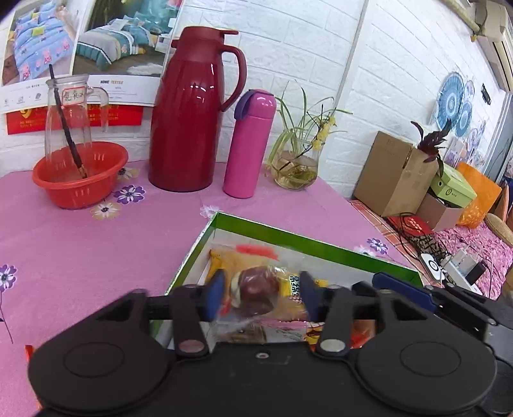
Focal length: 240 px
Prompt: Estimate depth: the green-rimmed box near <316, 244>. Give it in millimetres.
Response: Depth: 268 mm.

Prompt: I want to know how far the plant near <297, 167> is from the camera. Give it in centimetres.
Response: It's roughly 50.9 cm from the lens.

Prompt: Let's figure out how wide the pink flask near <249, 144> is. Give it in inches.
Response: I'd estimate 2.4 in.

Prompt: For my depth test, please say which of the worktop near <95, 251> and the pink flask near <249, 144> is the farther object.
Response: The pink flask is further.

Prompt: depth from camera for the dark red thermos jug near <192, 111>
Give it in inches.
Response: 13.9 in or so.

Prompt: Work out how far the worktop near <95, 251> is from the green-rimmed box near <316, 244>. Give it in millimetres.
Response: Best guess: 278 mm.

